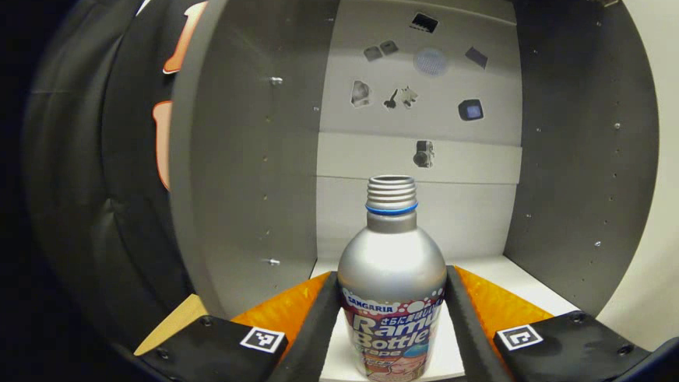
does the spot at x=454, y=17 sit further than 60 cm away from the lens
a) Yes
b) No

b)

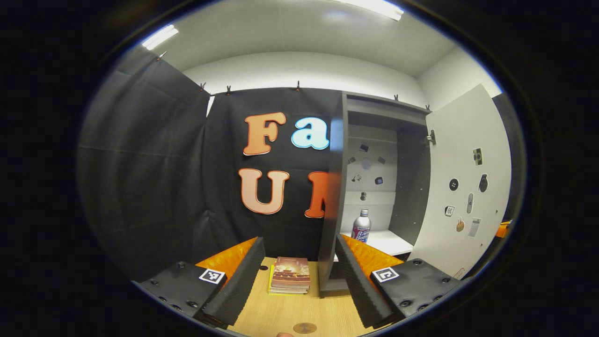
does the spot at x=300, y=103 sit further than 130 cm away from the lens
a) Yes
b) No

b)

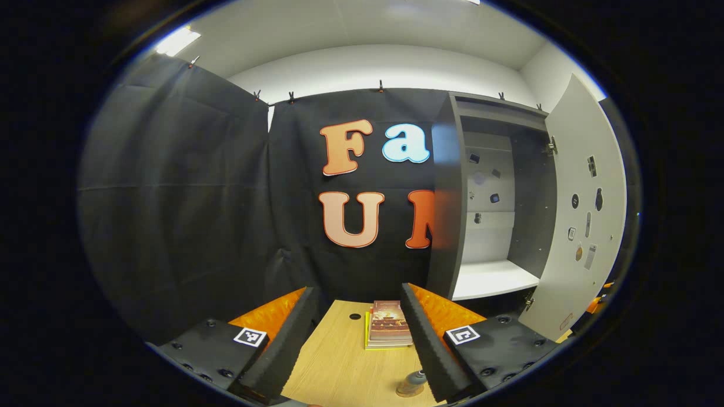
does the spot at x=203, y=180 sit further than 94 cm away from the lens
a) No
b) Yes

a)

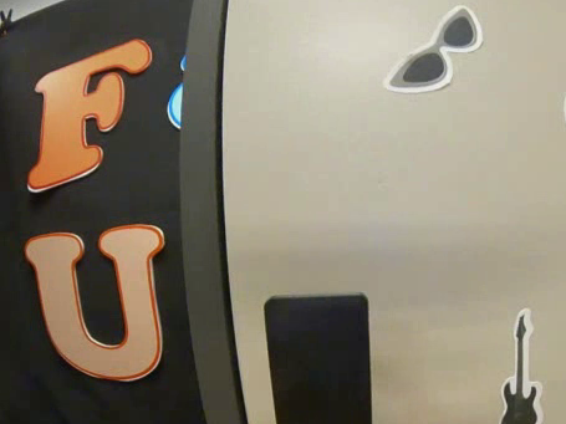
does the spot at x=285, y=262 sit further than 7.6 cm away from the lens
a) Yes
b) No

a)

